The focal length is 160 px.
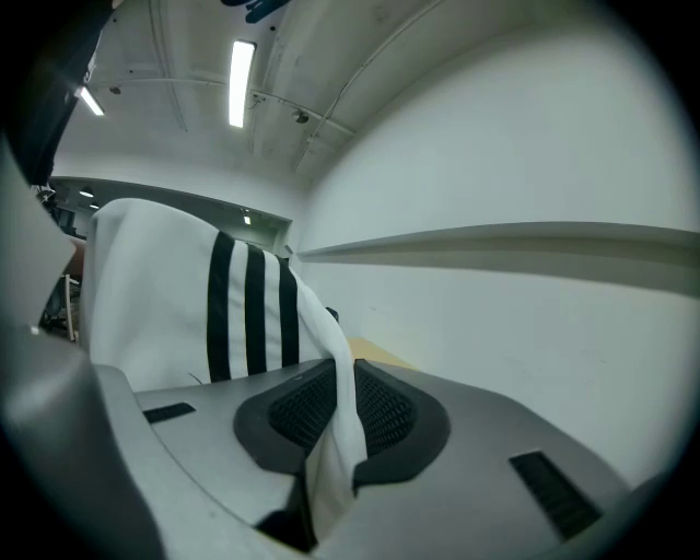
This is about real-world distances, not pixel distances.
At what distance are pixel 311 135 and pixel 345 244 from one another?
180.3cm

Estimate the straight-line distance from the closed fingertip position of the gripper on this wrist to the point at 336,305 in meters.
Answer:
1.710

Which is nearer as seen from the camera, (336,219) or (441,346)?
(441,346)

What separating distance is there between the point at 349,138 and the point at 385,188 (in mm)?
1543

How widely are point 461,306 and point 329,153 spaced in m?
2.830

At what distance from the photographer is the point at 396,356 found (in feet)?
3.287

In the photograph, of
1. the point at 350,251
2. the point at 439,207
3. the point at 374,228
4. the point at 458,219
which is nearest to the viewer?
the point at 458,219

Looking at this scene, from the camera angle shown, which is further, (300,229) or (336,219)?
(300,229)

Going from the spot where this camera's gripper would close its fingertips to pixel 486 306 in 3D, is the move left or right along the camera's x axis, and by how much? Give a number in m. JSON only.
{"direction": "right", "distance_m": 0.600}

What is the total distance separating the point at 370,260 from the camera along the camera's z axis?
1.380 metres

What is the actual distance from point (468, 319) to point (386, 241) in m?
0.696

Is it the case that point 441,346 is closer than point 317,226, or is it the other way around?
point 441,346

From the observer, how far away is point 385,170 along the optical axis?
3.704 ft

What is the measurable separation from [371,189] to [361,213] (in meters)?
0.215

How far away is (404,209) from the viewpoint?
3.025 feet

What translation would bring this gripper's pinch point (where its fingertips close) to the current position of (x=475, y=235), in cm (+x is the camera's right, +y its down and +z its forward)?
(58.6, -24.7, 52.8)

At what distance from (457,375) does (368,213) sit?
1206 millimetres

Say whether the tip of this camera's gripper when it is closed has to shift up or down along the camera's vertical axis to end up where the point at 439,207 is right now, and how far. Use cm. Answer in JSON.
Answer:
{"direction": "up", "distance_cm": 40.2}

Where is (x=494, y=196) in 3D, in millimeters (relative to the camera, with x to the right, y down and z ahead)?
(582, -326, 488)

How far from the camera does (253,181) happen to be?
268.6 cm

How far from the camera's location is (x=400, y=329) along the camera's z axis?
1.007 meters

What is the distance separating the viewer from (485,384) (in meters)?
0.518

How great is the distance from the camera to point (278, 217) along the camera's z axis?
3.050 m

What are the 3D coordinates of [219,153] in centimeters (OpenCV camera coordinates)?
(-249.0, -240.7, 224.3)

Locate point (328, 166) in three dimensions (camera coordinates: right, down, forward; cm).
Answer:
(-31.9, -181.3, 238.3)

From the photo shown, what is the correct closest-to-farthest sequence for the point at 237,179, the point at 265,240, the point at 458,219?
the point at 458,219 → the point at 237,179 → the point at 265,240

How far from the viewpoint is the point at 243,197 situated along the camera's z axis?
2.632 m
